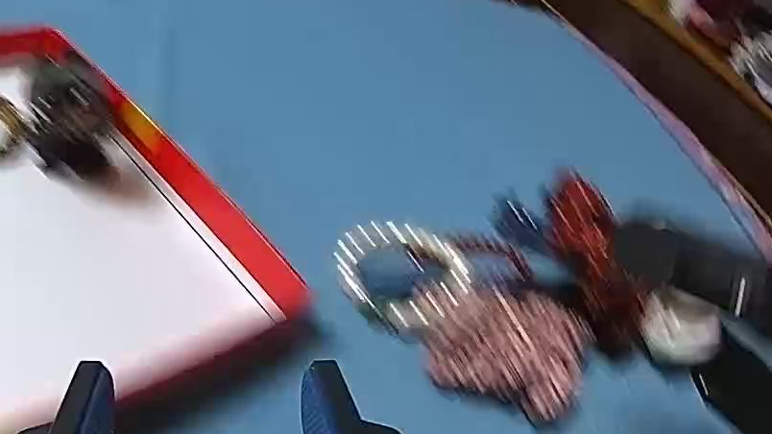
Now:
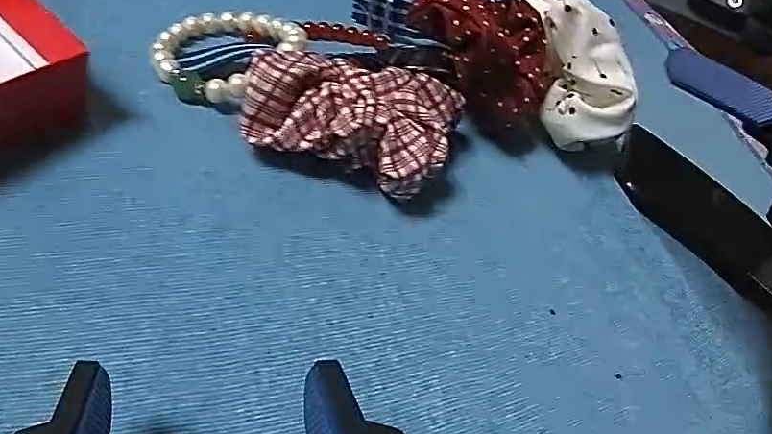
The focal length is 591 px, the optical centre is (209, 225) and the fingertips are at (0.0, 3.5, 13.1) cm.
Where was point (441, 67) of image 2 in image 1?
[575, 300]
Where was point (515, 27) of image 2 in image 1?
[637, 267]
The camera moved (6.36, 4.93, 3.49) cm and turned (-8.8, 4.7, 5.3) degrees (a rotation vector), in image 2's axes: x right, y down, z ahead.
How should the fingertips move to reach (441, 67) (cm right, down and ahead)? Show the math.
In image 1: (575, 300)
Lens distortion: too large to triangulate
Depth ≈ 23.3 cm
Right of the camera ≈ 9.9 cm
Down from the camera ≈ -6.8 cm
Offset = (right, down, depth) - fingertips = (9.9, -6.8, 23.3) - (0.0, 3.5, 13.1) = (9.9, -10.3, 10.2) cm
Between the fingers? no
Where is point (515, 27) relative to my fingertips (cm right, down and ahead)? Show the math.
In image 1: (637, 267)
Lens distortion: too large to triangulate
Depth ≈ 22.1 cm
Right of the camera ≈ 13.3 cm
Down from the camera ≈ -8.6 cm
Offset = (right, down, depth) - fingertips = (13.3, -8.6, 22.1) - (0.0, 3.5, 13.1) = (13.3, -12.1, 9.0) cm
Between the fingers? no
